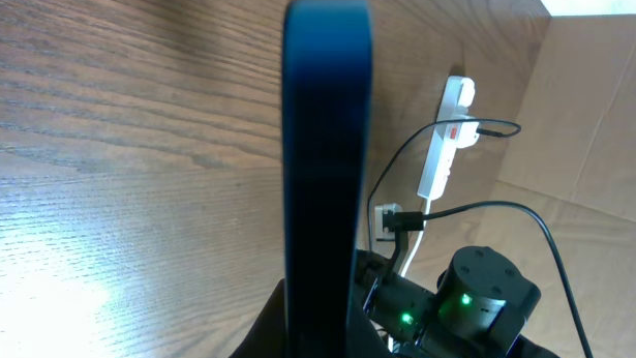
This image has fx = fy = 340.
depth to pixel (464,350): 29.0 cm
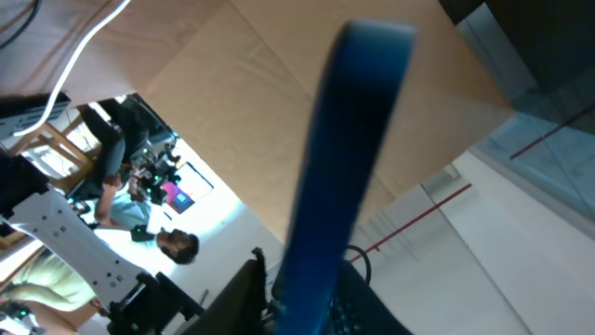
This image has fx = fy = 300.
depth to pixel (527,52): 80.8 cm
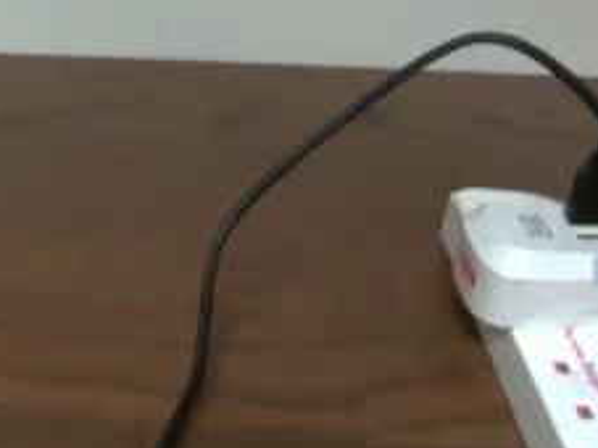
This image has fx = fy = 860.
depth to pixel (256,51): 61.5 cm
